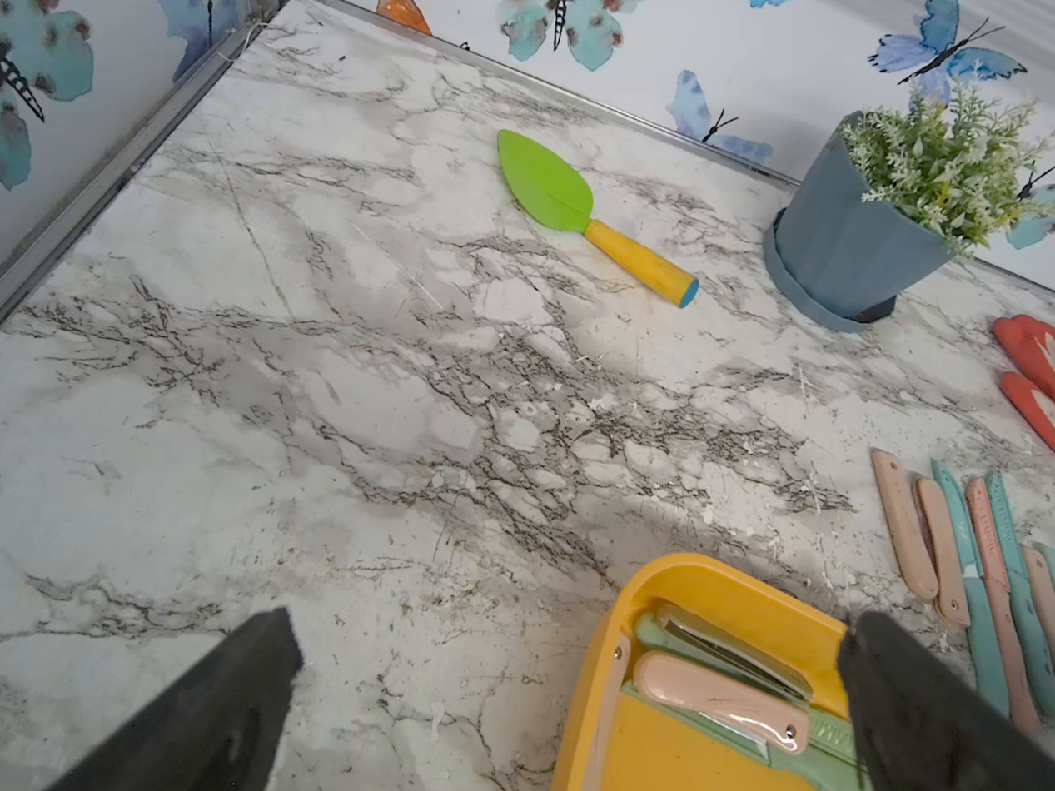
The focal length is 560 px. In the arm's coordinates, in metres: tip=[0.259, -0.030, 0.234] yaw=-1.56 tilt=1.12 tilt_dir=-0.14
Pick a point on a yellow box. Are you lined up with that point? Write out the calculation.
Yellow box: at (669, 764)
Going straight down, the gripper lands at: (416, 710)
Error right in the picture ≈ 0.130 m
Error up in the picture ≈ -0.020 m
Picture right, in the arm's axes = (cos(yaw), sin(yaw)) = (cos(-1.56), sin(-1.56)) = (0.011, -1.000)
Picture up, in the arm's axes = (-sin(yaw), cos(yaw)) = (1.000, 0.011)
Move = error right · picture right + error up · picture up = 0.130 · (0.011, -1.000) + (-0.020) · (1.000, 0.011) = (-0.019, -0.130) m
New position = tip + move = (0.259, -0.030) + (-0.019, -0.130) = (0.240, -0.160) m
Length of the move = √((-0.019)² + (-0.130)²) = 0.131 m
Lined up (within 0.02 m)? 0.131 ≥ 0.02, so no
